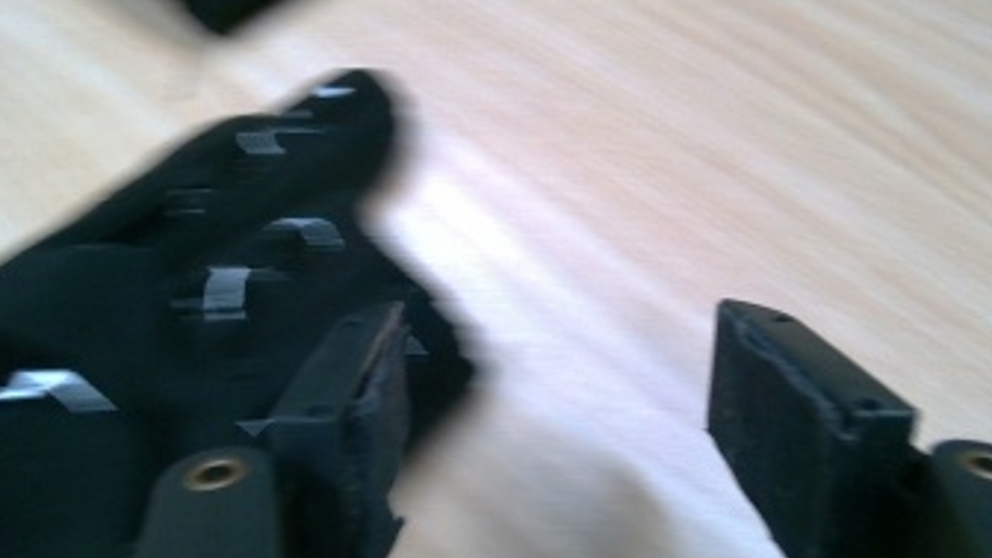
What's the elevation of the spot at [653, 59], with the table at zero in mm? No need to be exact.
0 mm.
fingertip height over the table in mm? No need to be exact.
26 mm.
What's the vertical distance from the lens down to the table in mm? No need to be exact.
127 mm.
